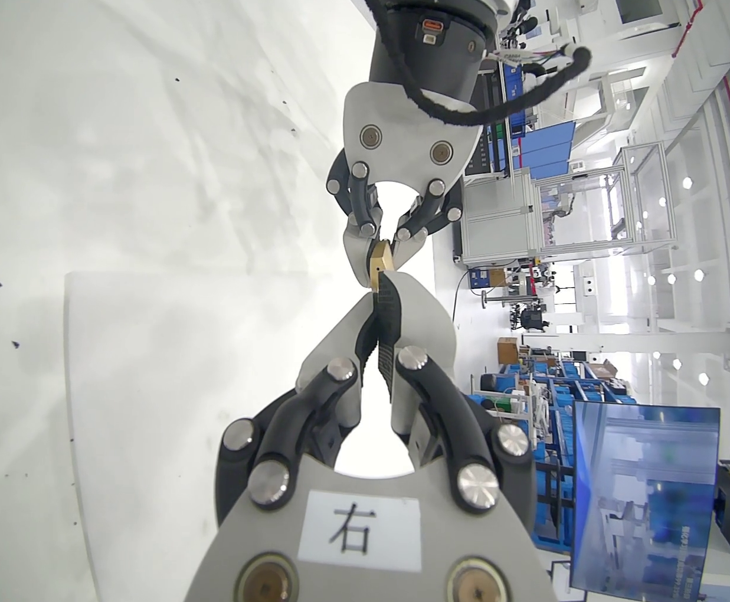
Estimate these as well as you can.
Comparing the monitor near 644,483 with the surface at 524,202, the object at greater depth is the surface at 524,202.
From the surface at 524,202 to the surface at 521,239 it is forty-one centimetres.
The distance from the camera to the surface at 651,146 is two hundred fifty-four centimetres.
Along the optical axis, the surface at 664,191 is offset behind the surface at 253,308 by two hundred thirty-five centimetres.
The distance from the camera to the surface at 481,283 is three hundred eighty centimetres.
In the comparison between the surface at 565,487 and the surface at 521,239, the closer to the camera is the surface at 565,487.
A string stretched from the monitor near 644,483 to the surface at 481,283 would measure two hundred fifty-seven centimetres.
